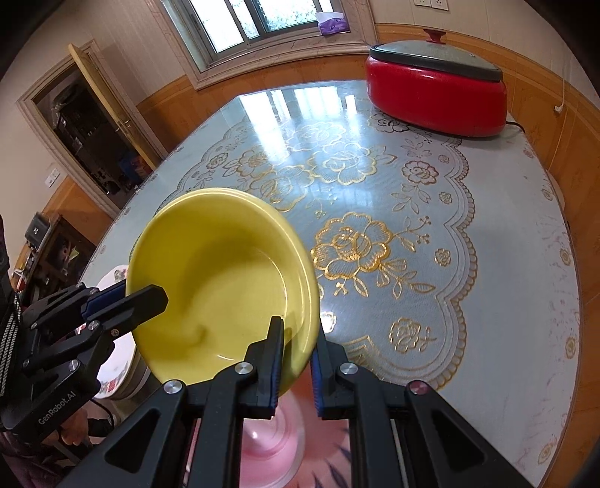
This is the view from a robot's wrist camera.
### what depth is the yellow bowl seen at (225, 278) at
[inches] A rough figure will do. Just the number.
6

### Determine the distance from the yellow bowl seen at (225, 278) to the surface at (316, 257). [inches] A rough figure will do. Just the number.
5

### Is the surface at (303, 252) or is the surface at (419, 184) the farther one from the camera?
surface at (419, 184)

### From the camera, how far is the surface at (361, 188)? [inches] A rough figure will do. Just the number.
12

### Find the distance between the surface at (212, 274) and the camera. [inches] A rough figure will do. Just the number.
6

